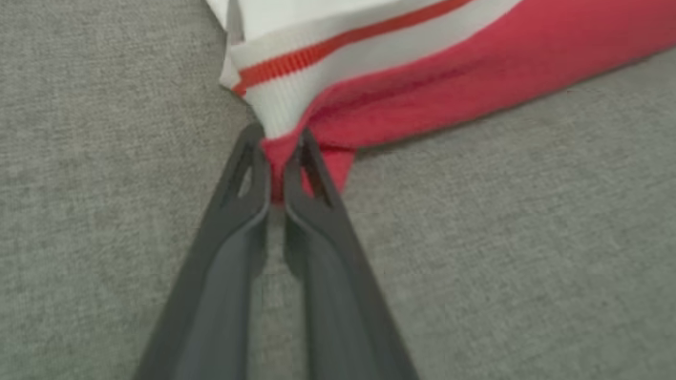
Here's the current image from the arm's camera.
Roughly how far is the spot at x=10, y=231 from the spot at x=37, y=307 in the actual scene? 1.8 cm.
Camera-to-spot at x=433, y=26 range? 12.5 cm.
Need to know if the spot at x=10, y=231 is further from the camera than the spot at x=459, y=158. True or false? False.
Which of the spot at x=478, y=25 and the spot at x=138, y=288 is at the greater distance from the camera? The spot at x=478, y=25.
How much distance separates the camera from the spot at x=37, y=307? 9.2 cm.
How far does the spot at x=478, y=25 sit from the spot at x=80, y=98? 11.3 cm.
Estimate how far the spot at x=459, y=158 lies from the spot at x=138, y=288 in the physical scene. 9.0 cm.
